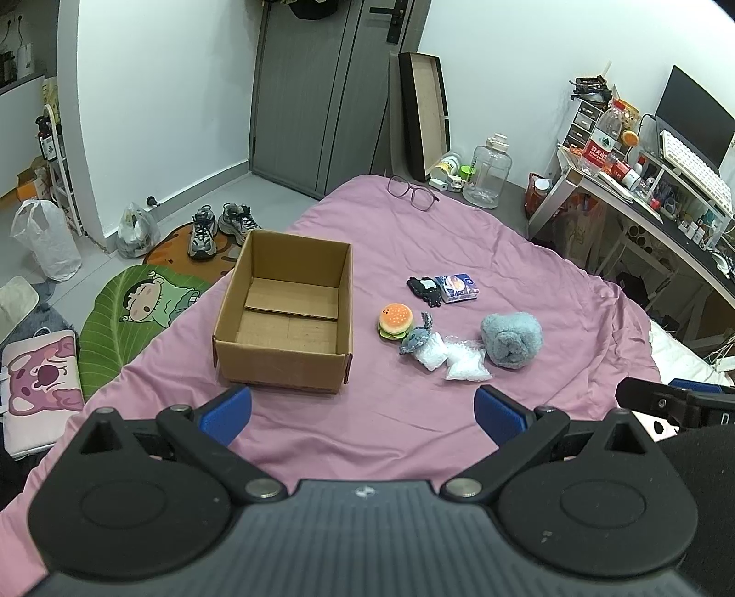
(1) Order the surface at (387, 192) and the surface at (580, 373) by distance to the camera: which is closest?
Solution: surface at (580, 373)
(2) How far into the scene is the surface at (500, 186), counting from the camera, in meters?
Solution: 0.924
(3) Tell me how far into the scene the surface at (394, 340) sits, measured from the camera. I need it in meters.
Solution: 0.515
(4) Say whether the surface at (159, 282) is located less than 0.5 meters from the camera that shot this.
Solution: no
(5) What is the distance between the surface at (500, 186) and the surface at (534, 285), measured point to point, in meters?
Solution: 0.400
(6) Please verify whether the lens is less than 2 meters from the surface at (325, 29).
Solution: yes
(7) What's the depth to the surface at (534, 285), in meters?
Solution: 0.680
